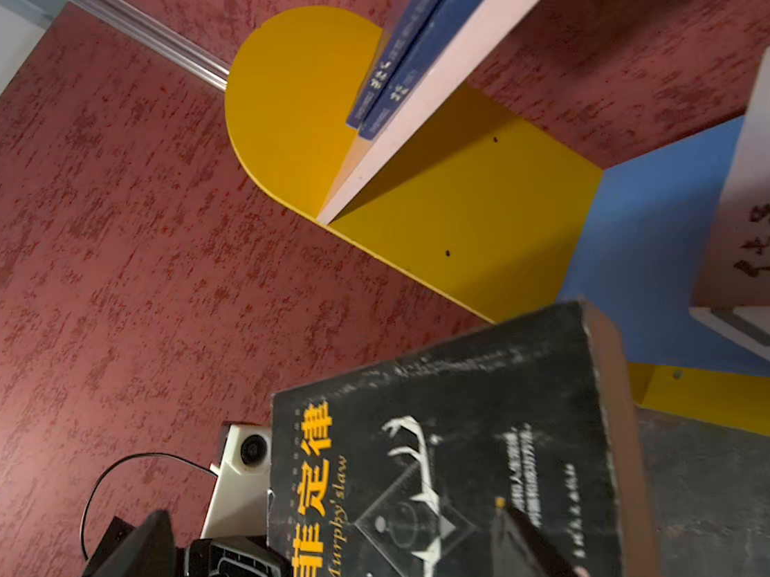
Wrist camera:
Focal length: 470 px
L/R of the black book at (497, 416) w.r.t. gripper: right
fingertips to the black book along approach axis: 7.8 cm
